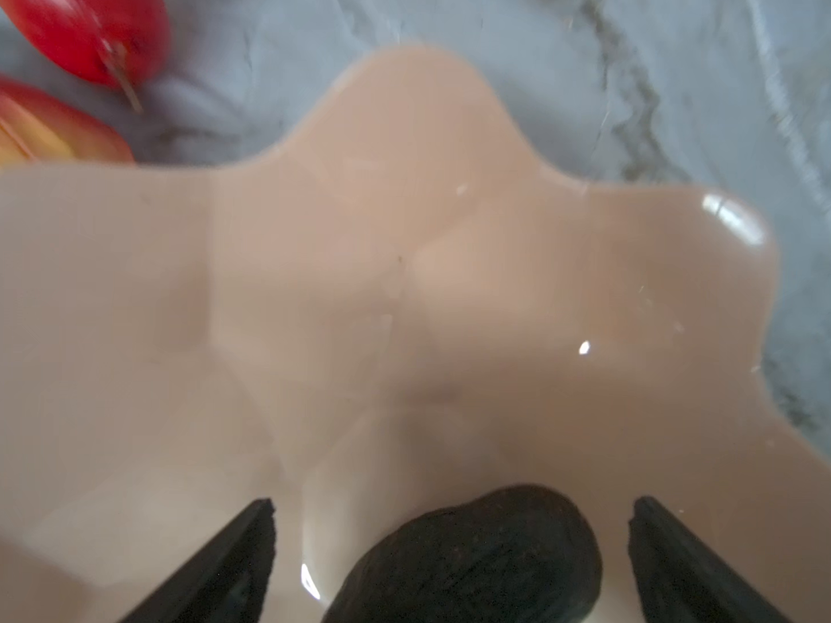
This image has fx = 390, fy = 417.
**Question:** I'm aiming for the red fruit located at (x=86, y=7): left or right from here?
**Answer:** Pretty sure it's left.

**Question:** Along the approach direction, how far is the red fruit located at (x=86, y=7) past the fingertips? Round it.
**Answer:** 0.08 m.

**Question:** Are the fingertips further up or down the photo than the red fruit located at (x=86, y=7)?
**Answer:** In the photo, the fingertips appear further down.

